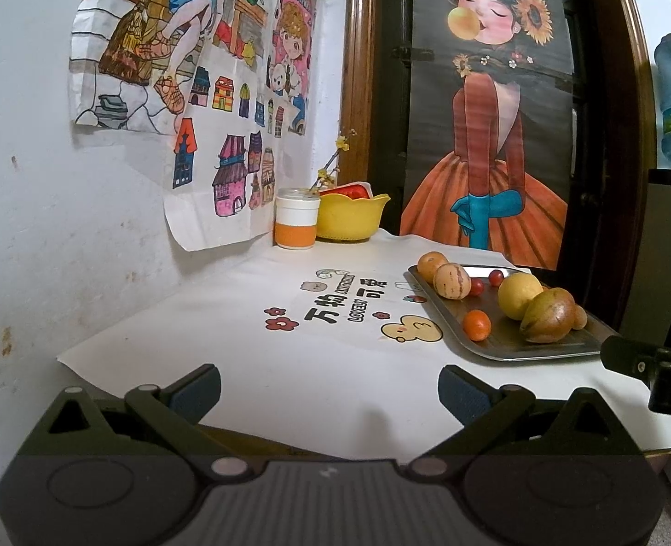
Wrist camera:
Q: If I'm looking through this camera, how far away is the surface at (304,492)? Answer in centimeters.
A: I'd estimate 5.0 cm.
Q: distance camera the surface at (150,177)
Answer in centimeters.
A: The camera is 29.7 cm from the surface at (150,177).
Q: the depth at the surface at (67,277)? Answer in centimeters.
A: 20.8 cm from the camera.
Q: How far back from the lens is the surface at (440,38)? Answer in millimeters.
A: Its depth is about 908 mm.
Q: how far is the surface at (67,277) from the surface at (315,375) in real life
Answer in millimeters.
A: Close to 210 mm.
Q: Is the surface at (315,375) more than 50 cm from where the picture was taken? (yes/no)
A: No.
